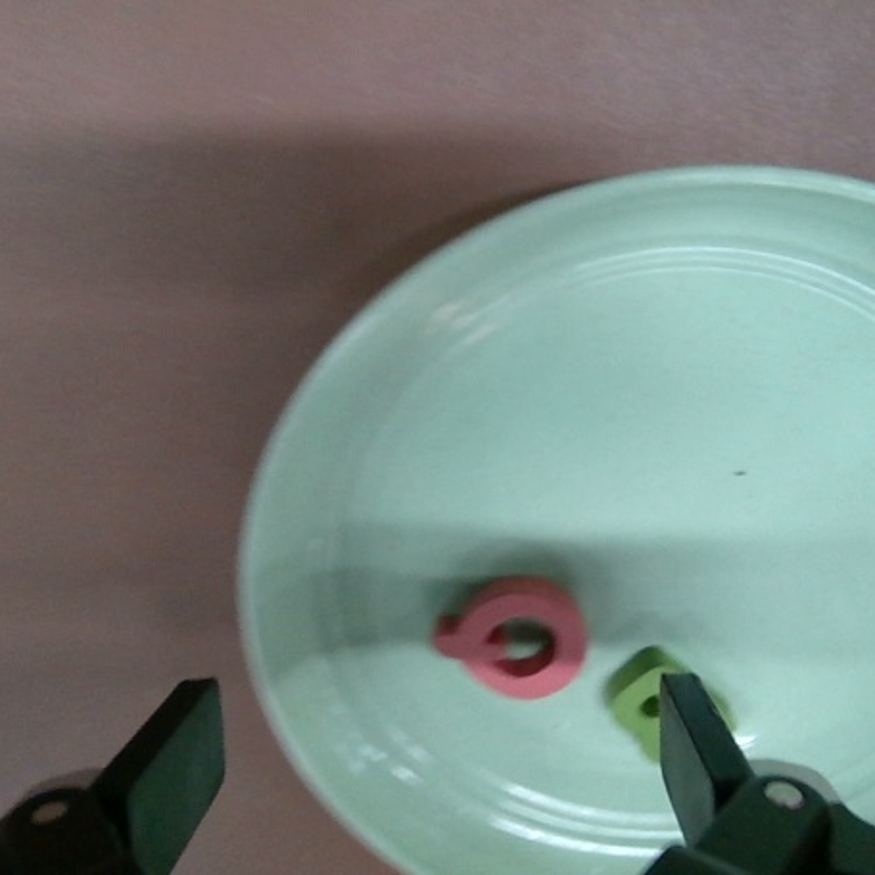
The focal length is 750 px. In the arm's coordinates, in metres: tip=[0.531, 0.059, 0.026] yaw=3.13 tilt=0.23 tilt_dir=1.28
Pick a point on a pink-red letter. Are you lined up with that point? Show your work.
Pink-red letter: pixel (513, 636)
Spot straight below the gripper: (450, 630)
Error right in the picture: about 0.016 m
Error up in the picture: about -0.005 m
Picture right, in the arm's axes = (cos(yaw), sin(yaw)) = (cos(3.13), sin(3.13)) = (-1.000, 0.012)
Picture up, in the arm's axes = (-sin(yaw), cos(yaw)) = (-0.012, -1.000)
Move = error right * picture right + error up * picture up = 0.016 * (-1.000, 0.012) + (-0.005) * (-0.012, -1.000) = (-0.016, 0.005) m
New position = tip + move = (0.531, 0.059) + (-0.016, 0.005) = (0.515, 0.064) m
Distance to move = sqrt((-0.016)^2 + 0.005^2) = 0.017 m
Lined up (within 0.02 m)? 0.017 < 0.02, so yes
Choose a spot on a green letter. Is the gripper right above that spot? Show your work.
Green letter: pixel (643, 684)
Spot straight below the gripper: (450, 630)
Error right in the picture: about 0.048 m
Error up in the picture: about -0.015 m
Picture right, in the arm's axes = (cos(yaw), sin(yaw)) = (cos(3.13), sin(3.13)) = (-1.000, 0.012)
Picture up, in the arm's axes = (-sin(yaw), cos(yaw)) = (-0.012, -1.000)
Move = error right * picture right + error up * picture up = 0.048 * (-1.000, 0.012) + (-0.015) * (-0.012, -1.000) = (-0.048, 0.016) m
New position = tip + move = (0.531, 0.059) + (-0.048, 0.016) = (0.483, 0.075) m
Distance to move = sqrt((-0.048)^2 + 0.016^2) = 0.051 m
Lined up (within 0.02 m)? 0.051 >= 0.02, so no
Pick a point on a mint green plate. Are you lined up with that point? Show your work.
Mint green plate: pixel (793, 377)
Spot straight below the gripper: (450, 630)
Error right in the picture: about 0.077 m
Error up in the picture: about 0.064 m
Picture right, in the arm's axes = (cos(yaw), sin(yaw)) = (cos(3.13), sin(3.13)) = (-1.000, 0.012)
Picture up, in the arm's axes = (-sin(yaw), cos(yaw)) = (-0.012, -1.000)
Move = error right * picture right + error up * picture up = 0.077 * (-1.000, 0.012) + 0.064 * (-0.012, -1.000) = (-0.078, -0.063) m
New position = tip + move = (0.531, 0.059) + (-0.078, -0.063) = (0.453, -0.004) m
Distance to move = sqrt((-0.078)^2 + (-0.063)^2) = 0.100 m
Lined up (within 0.02 m)? 0.100 >= 0.02, so no
